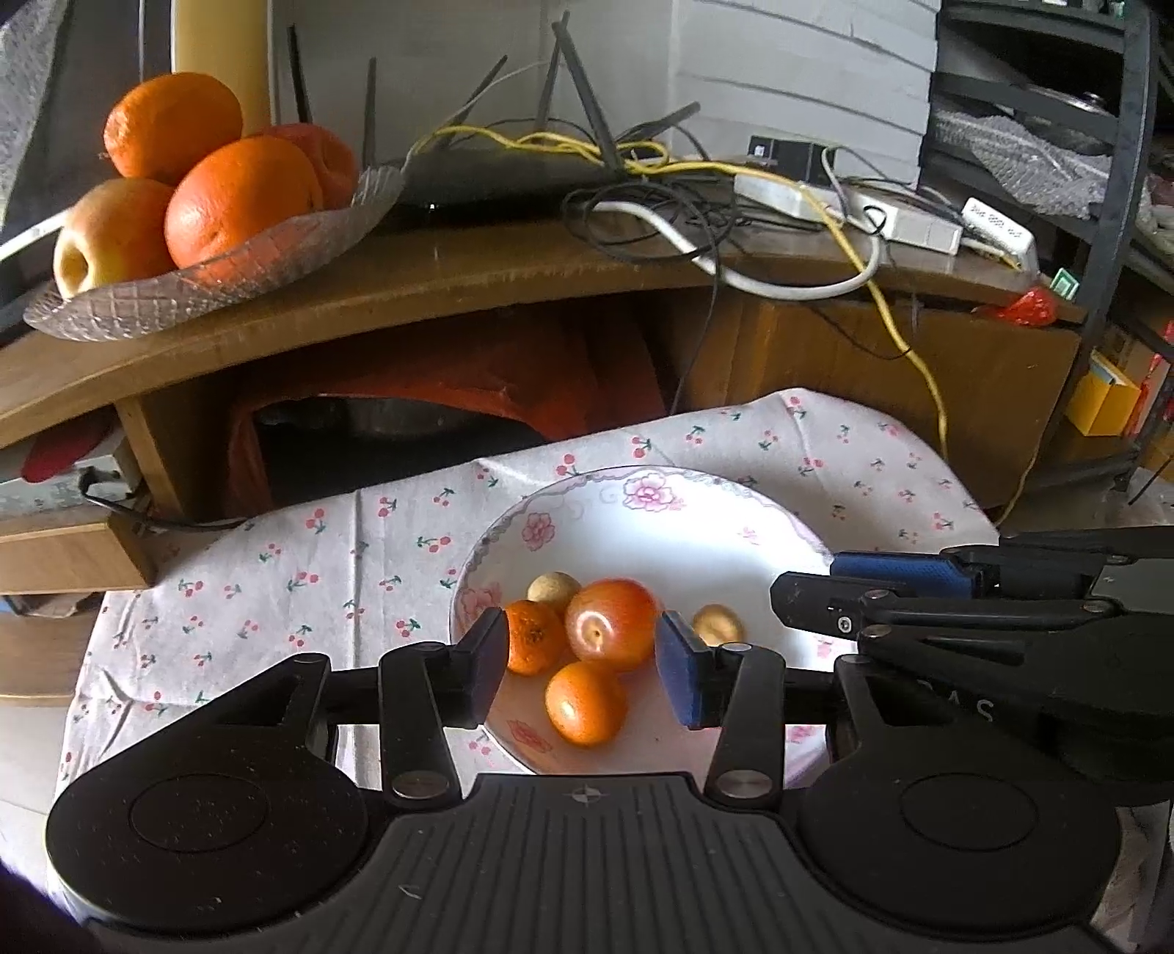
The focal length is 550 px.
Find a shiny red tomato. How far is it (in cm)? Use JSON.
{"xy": [609, 614], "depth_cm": 21.5}
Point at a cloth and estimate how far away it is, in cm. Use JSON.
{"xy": [352, 577], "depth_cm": 27.6}
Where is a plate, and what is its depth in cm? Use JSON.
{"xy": [698, 538], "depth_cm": 28.5}
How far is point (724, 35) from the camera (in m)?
0.442
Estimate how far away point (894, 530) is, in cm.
30.2
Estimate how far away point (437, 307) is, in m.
0.252
